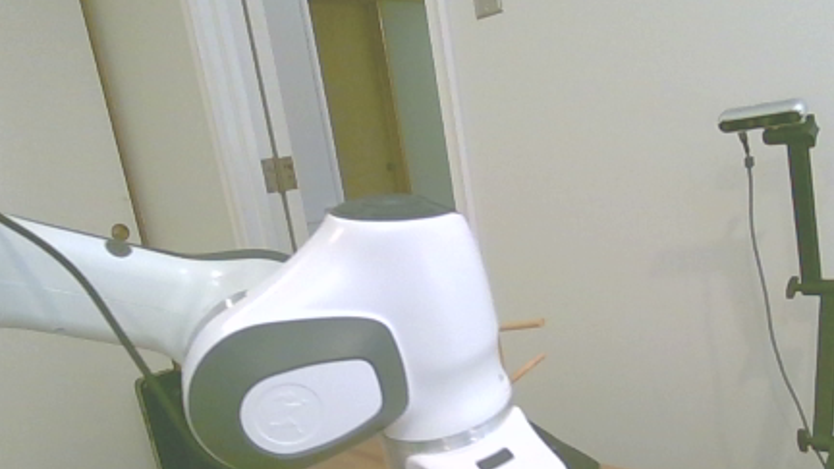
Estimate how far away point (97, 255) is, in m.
0.44
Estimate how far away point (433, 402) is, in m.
0.44
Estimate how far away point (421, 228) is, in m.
0.41
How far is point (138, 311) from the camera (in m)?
0.46
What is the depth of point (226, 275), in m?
0.47
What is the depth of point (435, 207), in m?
0.42
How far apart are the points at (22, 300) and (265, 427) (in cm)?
16.4
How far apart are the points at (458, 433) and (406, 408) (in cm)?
3.9
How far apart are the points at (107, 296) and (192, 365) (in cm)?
9.4
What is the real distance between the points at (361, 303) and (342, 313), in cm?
1.1
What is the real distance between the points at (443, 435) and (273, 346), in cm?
11.4
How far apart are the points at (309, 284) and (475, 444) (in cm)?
13.3
